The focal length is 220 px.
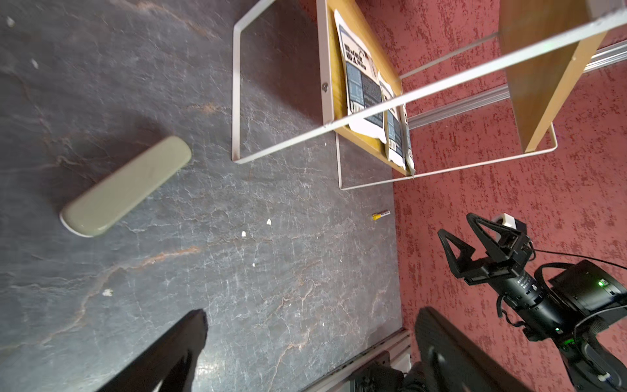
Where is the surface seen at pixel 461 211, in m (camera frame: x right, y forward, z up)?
(0.508, 0.744, -0.054)

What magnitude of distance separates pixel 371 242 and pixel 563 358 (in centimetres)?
37.7

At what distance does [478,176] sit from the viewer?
0.737 meters

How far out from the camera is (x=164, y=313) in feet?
0.721

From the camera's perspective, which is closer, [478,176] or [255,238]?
[255,238]

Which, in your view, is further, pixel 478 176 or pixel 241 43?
pixel 478 176

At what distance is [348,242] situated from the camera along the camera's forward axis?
52.4 cm

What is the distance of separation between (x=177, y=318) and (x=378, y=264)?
1.764ft

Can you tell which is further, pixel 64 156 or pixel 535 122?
pixel 535 122

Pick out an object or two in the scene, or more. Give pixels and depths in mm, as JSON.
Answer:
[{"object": "grey-green case", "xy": [124, 187], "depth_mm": 177}, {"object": "small yellow marker", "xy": [381, 214], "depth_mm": 688}]

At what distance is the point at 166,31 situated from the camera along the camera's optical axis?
260 millimetres

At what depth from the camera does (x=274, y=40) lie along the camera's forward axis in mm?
413

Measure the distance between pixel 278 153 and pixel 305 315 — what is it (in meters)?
0.263

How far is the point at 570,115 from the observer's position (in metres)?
0.633

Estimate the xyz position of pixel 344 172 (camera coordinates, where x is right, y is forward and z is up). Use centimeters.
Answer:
(8.2, 55.3, 5.1)

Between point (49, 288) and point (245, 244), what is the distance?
174 mm

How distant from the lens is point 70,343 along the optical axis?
0.170 metres

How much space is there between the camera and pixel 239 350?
274 millimetres
